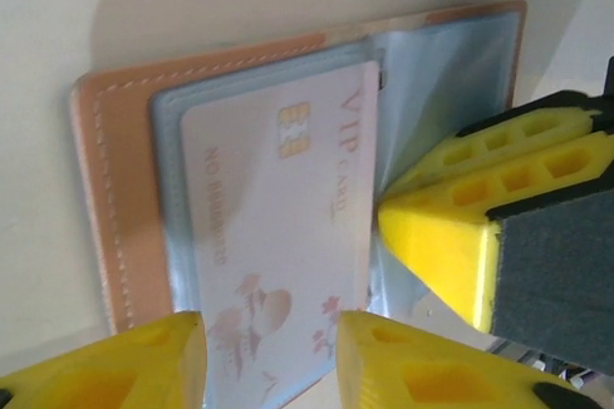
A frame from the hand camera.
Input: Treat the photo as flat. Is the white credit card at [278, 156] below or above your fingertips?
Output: Above.
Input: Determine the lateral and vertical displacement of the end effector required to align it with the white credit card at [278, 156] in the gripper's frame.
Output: Right 0.1 inches, then up 0.9 inches.
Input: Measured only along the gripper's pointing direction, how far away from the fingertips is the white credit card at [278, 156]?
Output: Roughly 1.1 inches.
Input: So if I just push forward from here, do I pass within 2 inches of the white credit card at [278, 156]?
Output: Yep.
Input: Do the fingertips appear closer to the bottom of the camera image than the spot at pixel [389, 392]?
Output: Nope.
